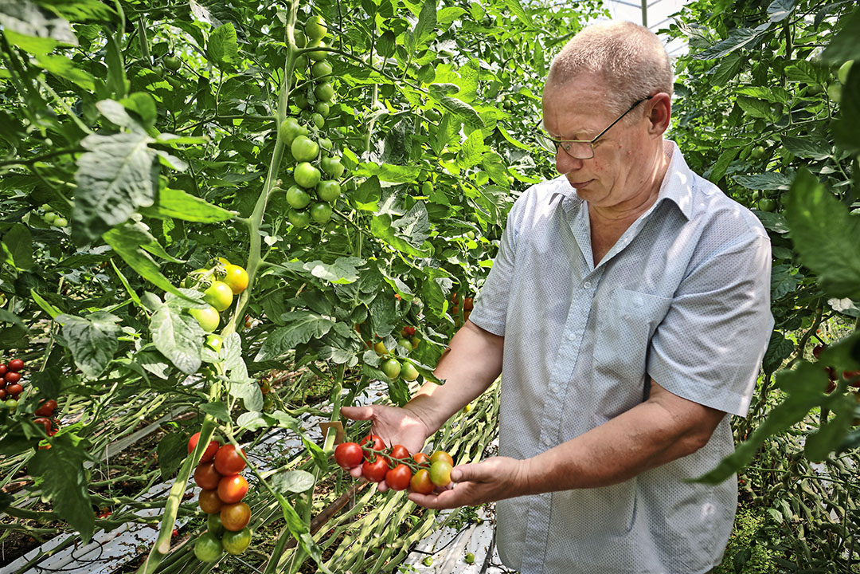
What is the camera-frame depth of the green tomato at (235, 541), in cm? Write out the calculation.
Edge pixels: (221, 540), (251, 540)
Actual span across the view ≈ 4.4 cm
Span in pixels = 251 - 221 = 30 px
Focal length ≈ 590 px
Distance from the camera = focal length · actual span / span in pixels = 590 · 4.4 / 30 = 86.5 cm
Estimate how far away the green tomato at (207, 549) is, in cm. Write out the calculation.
Edge pixels: (206, 531), (206, 562)
Actual span across the view ≈ 4.7 cm
Span in pixels = 562 - 531 = 31 px
Distance from the camera = focal length · actual span / span in pixels = 590 · 4.7 / 31 = 89.5 cm
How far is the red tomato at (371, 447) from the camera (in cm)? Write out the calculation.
Edge pixels: (363, 453), (385, 445)
Actual span across the view ≈ 4.6 cm
Span in pixels = √((385 - 363)² + (453 - 445)²) = 23 px
Distance from the camera = focal length · actual span / span in pixels = 590 · 4.6 / 23 = 118.0 cm
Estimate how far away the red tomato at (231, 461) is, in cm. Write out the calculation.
Edge pixels: (213, 462), (245, 462)
Actual span across the view ≈ 4.6 cm
Span in pixels = 245 - 213 = 32 px
Distance from the camera = focal length · actual span / span in pixels = 590 · 4.6 / 32 = 84.8 cm
